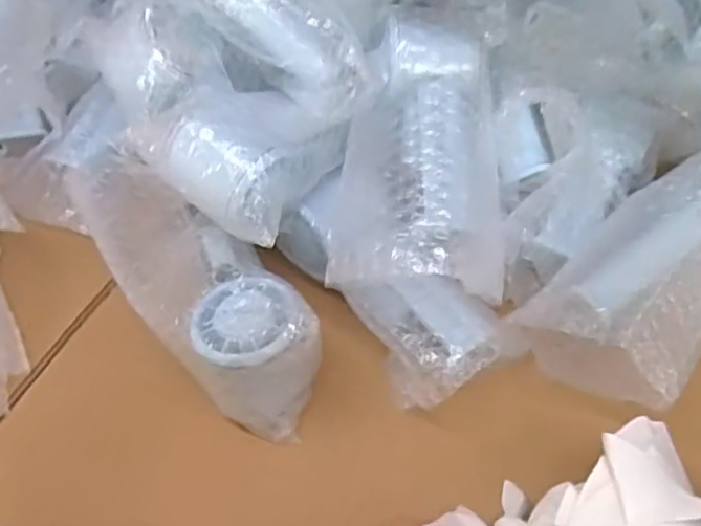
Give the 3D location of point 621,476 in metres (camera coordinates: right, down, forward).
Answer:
(0.120, 0.094, 0.287)

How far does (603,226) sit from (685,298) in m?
0.080

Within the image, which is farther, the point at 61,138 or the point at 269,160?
the point at 61,138

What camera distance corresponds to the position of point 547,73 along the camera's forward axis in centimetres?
43.2

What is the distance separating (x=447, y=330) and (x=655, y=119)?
22.2 cm

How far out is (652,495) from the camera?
10.99 inches

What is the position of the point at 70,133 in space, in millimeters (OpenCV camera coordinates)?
(-195, -90, 477)

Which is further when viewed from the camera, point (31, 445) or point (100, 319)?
point (100, 319)

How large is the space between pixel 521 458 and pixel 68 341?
0.914 feet

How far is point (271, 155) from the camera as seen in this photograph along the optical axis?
1.170ft

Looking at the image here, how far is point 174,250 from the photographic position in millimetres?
390

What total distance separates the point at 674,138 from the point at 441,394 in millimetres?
260

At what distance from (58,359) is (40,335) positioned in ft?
0.059

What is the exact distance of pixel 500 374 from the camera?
0.380m

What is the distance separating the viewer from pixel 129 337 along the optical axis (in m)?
0.428

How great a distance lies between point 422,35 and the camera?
404 millimetres

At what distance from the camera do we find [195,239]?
398 millimetres

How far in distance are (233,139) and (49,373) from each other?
0.182 meters

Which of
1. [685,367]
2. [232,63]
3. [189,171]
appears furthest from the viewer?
[232,63]

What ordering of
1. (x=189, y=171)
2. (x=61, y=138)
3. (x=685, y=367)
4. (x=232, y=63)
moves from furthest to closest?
(x=61, y=138), (x=232, y=63), (x=189, y=171), (x=685, y=367)

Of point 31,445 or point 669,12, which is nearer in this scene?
point 31,445

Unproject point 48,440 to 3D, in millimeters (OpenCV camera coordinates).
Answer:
(-170, 101, 388)

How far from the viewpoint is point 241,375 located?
338mm
